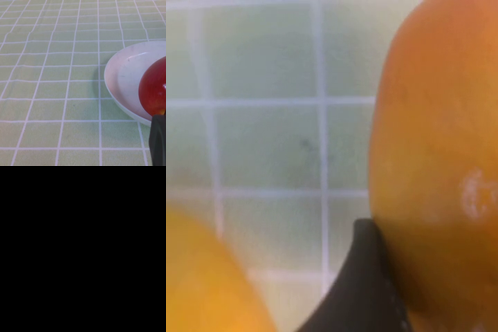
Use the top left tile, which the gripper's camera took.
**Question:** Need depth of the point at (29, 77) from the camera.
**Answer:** I'd estimate 348 millimetres.

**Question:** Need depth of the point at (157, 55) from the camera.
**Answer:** I'd estimate 363 millimetres.

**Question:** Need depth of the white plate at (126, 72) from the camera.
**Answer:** I'd estimate 336 millimetres.

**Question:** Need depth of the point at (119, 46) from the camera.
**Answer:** I'd estimate 403 millimetres.

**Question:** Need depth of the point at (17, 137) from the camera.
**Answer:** I'd estimate 261 millimetres.

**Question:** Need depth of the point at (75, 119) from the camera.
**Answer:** I'd estimate 277 millimetres.

